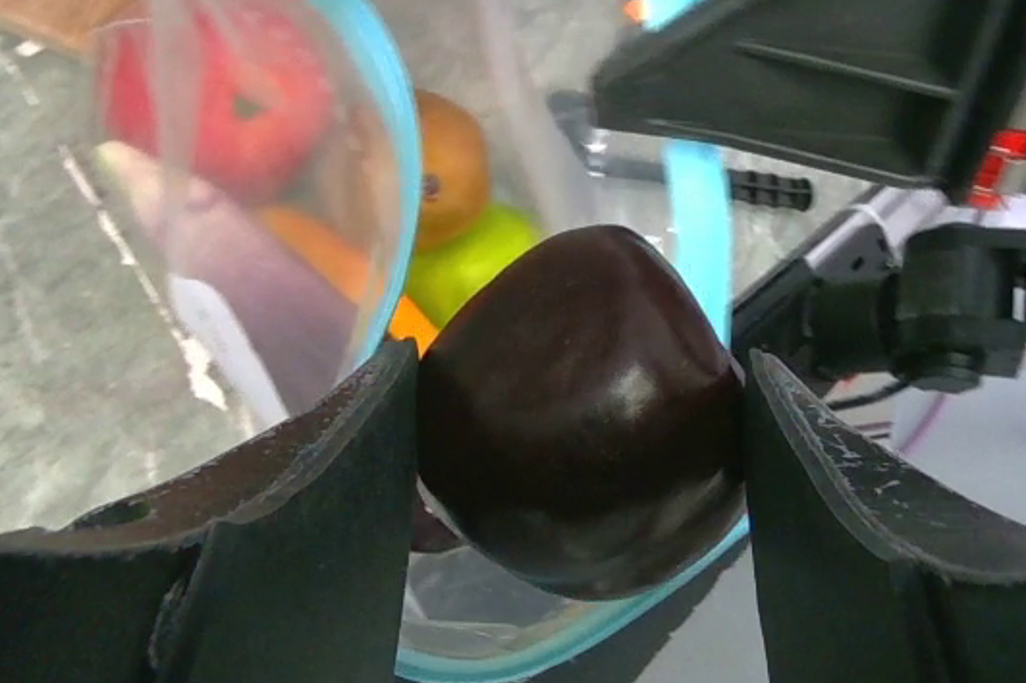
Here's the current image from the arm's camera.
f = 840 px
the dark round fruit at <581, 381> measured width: 0.05m
